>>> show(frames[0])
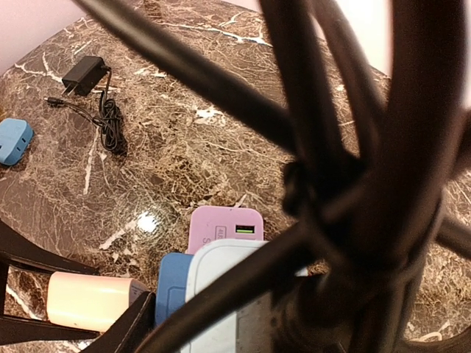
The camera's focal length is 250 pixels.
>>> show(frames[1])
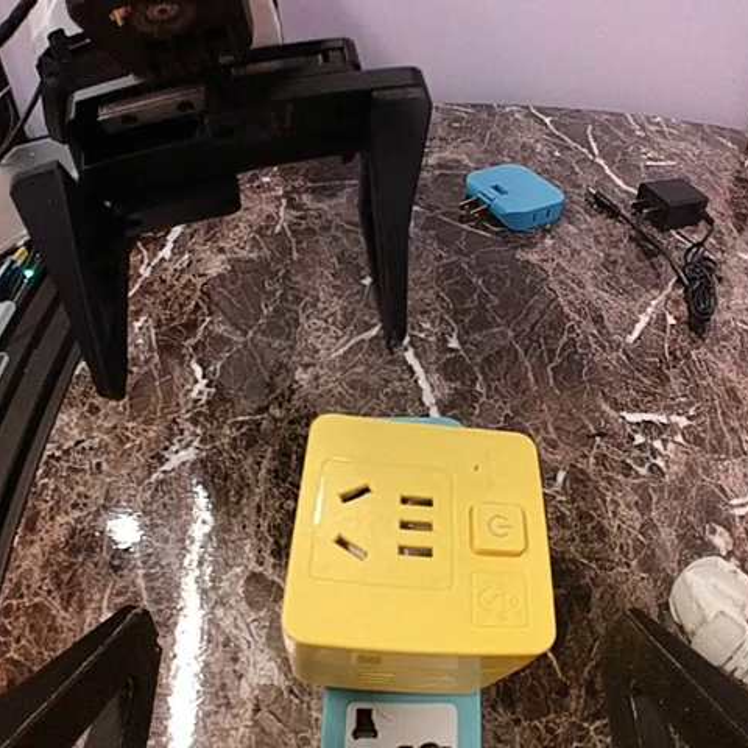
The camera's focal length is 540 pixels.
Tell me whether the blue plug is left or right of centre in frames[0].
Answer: left
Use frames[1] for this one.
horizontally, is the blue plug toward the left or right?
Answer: right
